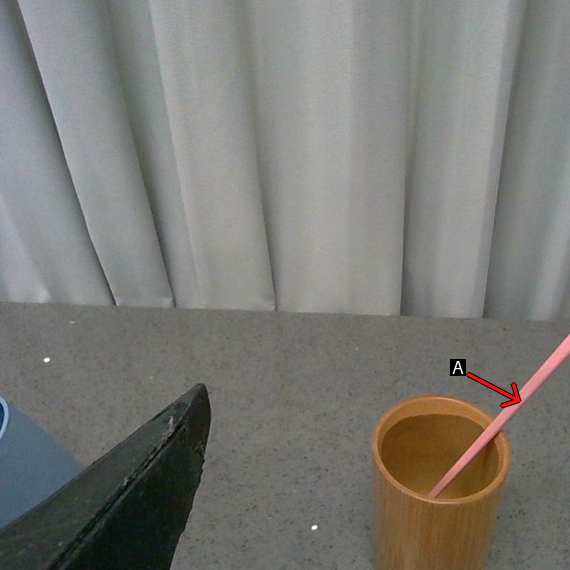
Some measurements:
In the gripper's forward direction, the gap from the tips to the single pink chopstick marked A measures 133 mm.
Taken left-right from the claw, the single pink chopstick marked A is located 87 mm to the right.
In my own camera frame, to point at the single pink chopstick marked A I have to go down.
